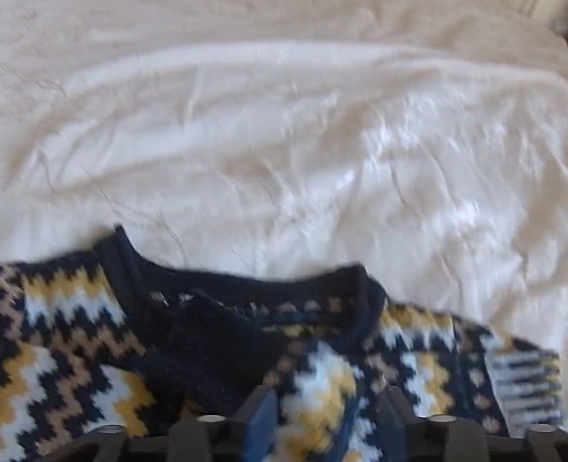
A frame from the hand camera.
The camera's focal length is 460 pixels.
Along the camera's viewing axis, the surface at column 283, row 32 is 74cm out.
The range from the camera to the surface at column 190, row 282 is 30cm.
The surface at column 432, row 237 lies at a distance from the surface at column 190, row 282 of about 20cm.
